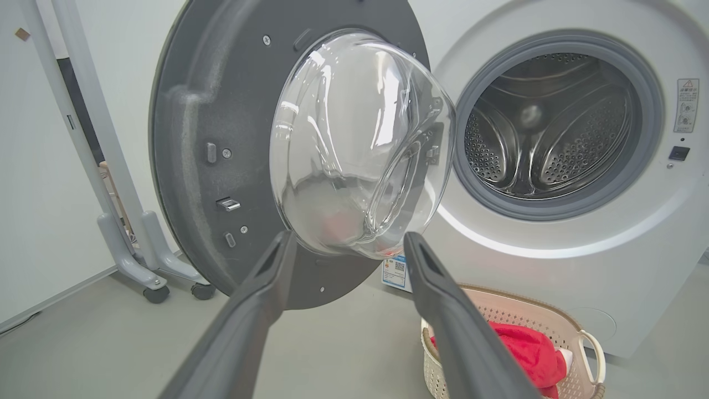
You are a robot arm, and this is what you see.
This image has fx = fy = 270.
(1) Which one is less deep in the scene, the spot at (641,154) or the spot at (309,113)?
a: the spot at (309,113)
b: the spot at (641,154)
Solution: a
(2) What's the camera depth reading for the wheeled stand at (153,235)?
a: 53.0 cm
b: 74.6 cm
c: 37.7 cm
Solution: b
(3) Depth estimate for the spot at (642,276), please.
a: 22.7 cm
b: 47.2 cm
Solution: b
